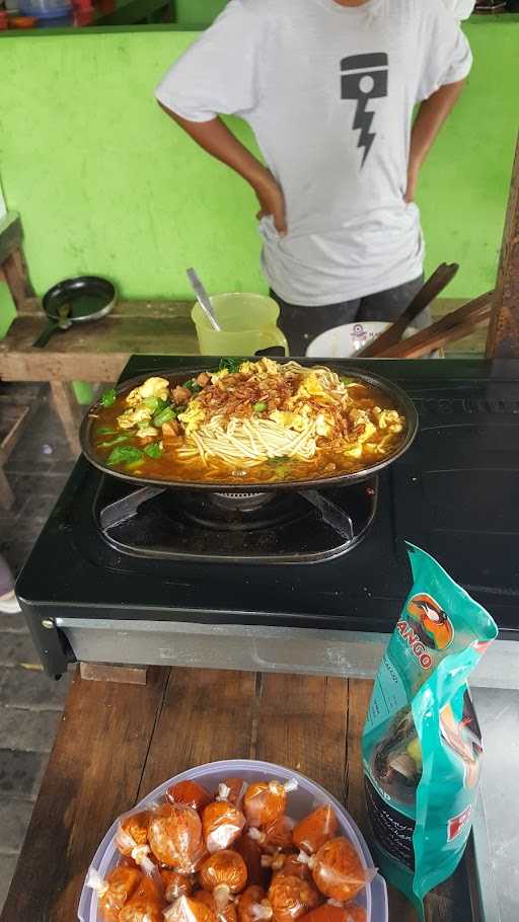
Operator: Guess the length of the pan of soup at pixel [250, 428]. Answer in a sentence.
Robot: My estimate is 0.36 metres.
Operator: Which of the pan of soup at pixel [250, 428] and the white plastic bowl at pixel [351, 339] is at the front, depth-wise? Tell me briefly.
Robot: The pan of soup, I think.
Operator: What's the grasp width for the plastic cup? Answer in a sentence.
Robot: It's about 0.12 metres across.
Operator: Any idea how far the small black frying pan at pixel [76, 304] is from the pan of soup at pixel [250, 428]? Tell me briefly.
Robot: ~1.14 metres
